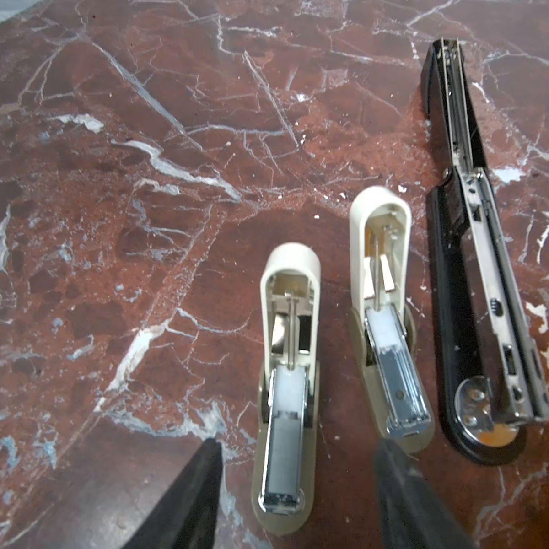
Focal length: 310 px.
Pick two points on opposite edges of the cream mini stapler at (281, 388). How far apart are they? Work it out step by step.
Real size ≈ 2.8 cm
Endpoints: (259, 387), (318, 390)
Apparent size = √((318 - 259)² + (390 - 387)²) = 59 px
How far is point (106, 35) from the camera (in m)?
0.331
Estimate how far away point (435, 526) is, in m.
0.062
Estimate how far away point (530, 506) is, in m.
0.134
